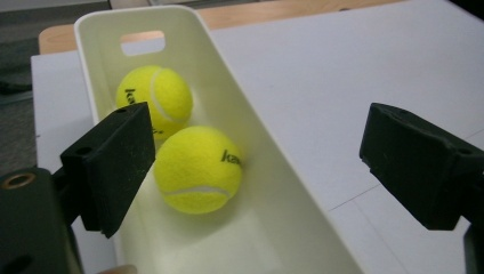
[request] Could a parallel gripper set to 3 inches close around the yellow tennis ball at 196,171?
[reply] yes
